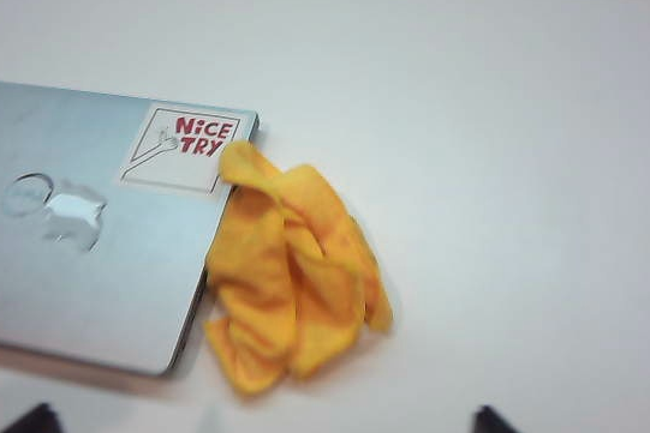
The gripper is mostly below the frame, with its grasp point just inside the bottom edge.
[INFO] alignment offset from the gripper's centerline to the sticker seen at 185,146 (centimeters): 10.8 to the left; 10.7 down
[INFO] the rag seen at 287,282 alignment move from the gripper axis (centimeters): 1.6 to the left; 14.6 down
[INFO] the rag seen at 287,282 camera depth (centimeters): 36.0
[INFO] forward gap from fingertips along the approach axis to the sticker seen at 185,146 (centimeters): 34.8
